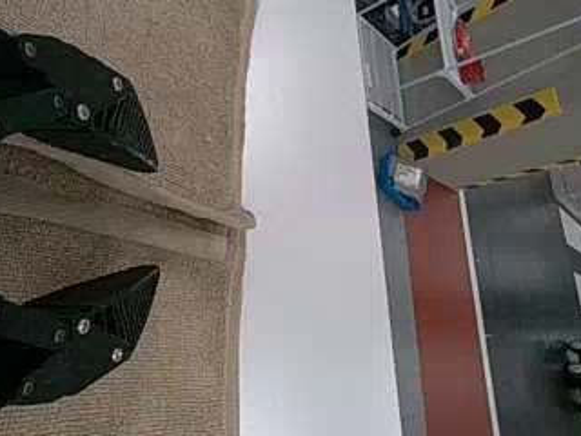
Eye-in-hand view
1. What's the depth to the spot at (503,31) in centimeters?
195 cm or so.
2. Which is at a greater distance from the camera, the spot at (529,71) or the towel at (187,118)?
The spot at (529,71), I'd say.
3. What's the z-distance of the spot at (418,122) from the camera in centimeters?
218 cm from the camera.
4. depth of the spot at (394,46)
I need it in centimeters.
That's 239 cm.
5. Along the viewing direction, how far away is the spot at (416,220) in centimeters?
That's 226 cm.
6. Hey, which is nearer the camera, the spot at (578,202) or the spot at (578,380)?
The spot at (578,380), by the look of it.
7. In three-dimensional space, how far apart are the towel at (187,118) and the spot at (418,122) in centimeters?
Best guess: 212 cm.
